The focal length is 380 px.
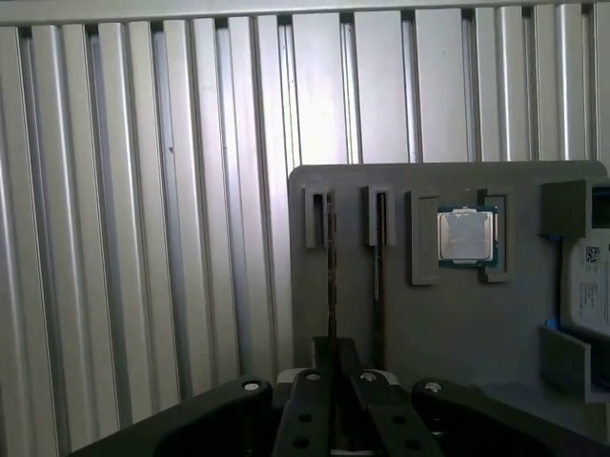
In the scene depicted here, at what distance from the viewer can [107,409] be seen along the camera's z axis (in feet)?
0.788

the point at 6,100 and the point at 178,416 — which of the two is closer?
the point at 178,416

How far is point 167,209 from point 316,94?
0.119 m

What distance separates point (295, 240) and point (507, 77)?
0.566ft

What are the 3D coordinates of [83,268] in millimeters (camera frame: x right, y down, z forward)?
(-140, 22, 236)

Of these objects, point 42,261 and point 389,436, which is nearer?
point 389,436

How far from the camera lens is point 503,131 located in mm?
243

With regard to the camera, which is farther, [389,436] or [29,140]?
[29,140]

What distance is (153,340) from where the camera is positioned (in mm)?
240

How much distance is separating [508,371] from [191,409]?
22.4 cm

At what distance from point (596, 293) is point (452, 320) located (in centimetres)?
7.9

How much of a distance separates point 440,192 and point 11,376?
294 mm

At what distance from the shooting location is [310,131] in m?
0.238

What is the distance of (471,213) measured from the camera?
0.744 feet

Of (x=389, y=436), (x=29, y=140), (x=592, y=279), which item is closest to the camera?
(x=389, y=436)

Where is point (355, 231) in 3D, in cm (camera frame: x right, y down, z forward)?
(3.1, -0.1, 23.2)

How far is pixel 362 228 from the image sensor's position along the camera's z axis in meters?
0.232

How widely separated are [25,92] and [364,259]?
234mm

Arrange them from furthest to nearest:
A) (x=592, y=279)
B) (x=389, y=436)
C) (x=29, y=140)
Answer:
1. (x=29, y=140)
2. (x=592, y=279)
3. (x=389, y=436)

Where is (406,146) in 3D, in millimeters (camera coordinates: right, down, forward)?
(64, -56, 240)

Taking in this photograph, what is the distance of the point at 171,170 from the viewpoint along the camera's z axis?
237mm

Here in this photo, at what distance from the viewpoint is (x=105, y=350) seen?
0.783 ft

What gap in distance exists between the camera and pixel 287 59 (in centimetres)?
23.6
